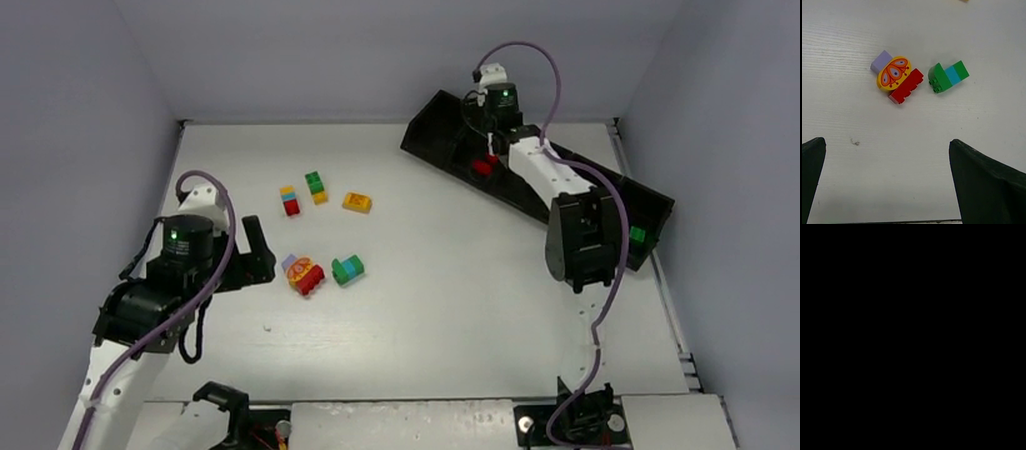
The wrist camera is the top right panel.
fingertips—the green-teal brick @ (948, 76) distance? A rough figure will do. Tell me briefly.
Measured at the fingertips, my distance to the green-teal brick @ (948, 76) is 26 centimeters.
